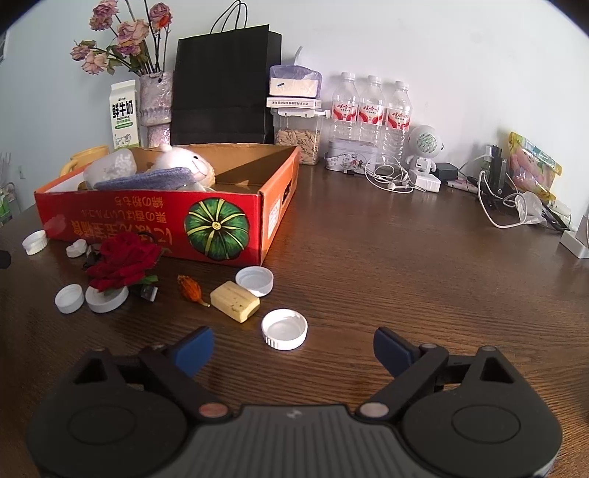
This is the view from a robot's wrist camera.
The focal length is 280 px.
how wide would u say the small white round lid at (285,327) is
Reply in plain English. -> Just about 3.0 centimeters.
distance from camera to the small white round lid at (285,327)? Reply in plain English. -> Its depth is about 17.8 centimeters.
